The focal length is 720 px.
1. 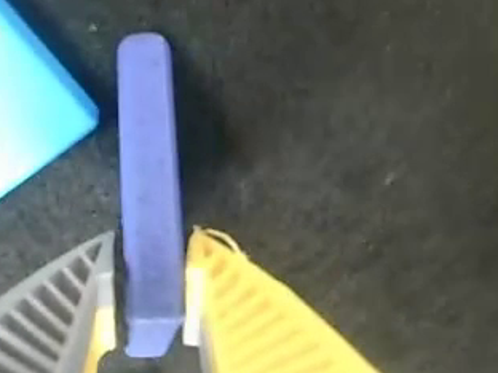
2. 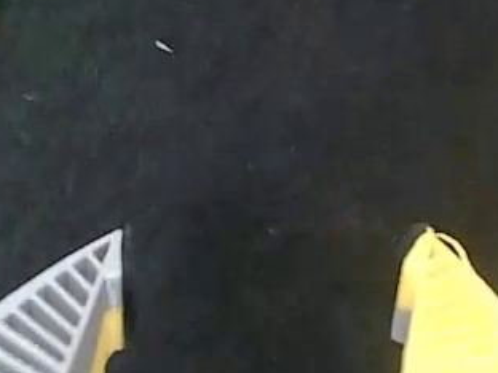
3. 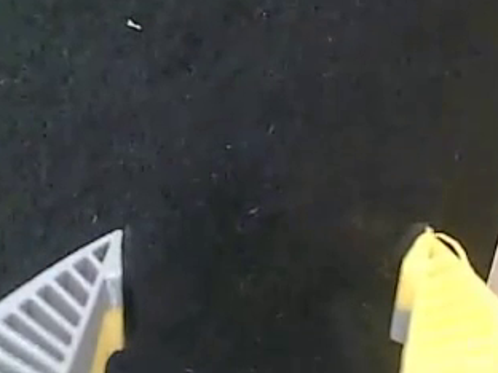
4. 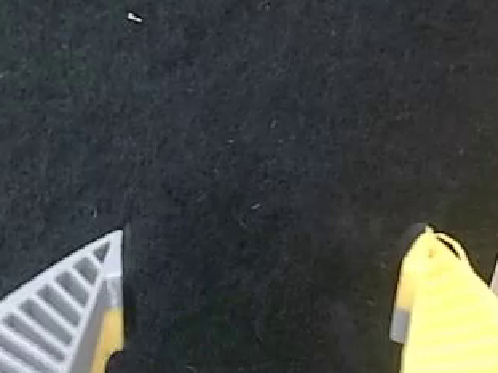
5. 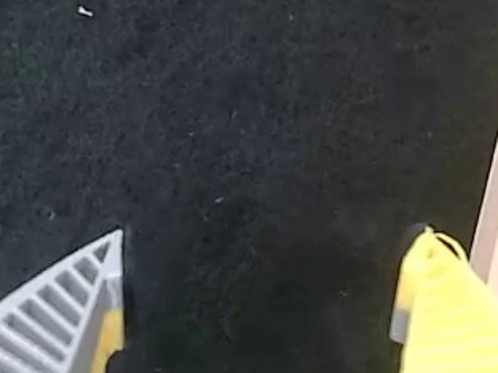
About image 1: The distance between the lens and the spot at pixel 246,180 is 0.129 metres.
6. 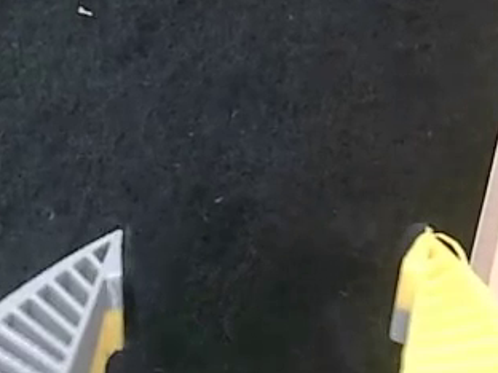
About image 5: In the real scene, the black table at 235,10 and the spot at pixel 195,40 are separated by 0.011 metres, point to point.
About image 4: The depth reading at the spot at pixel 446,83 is 0.168 metres.
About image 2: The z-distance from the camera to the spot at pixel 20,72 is 0.155 metres.
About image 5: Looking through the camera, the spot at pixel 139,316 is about 0.150 metres away.
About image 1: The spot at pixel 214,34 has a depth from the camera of 0.117 metres.
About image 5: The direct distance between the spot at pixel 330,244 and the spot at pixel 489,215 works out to 0.034 metres.
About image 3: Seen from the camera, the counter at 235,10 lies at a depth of 0.161 metres.
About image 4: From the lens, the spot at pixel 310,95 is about 0.162 metres away.
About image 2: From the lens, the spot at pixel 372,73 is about 0.171 metres away.
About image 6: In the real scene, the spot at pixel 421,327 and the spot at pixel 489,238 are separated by 0.058 metres, point to point.
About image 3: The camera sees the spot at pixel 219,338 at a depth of 0.160 metres.
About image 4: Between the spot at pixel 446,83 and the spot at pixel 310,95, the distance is 0.031 metres.
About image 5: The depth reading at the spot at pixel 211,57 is 0.153 metres.
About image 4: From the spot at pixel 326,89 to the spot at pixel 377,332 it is 0.054 metres.
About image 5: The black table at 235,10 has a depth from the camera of 0.155 metres.
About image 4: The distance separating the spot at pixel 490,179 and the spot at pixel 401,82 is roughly 0.030 metres.
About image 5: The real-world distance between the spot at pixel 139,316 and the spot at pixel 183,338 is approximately 0.010 metres.
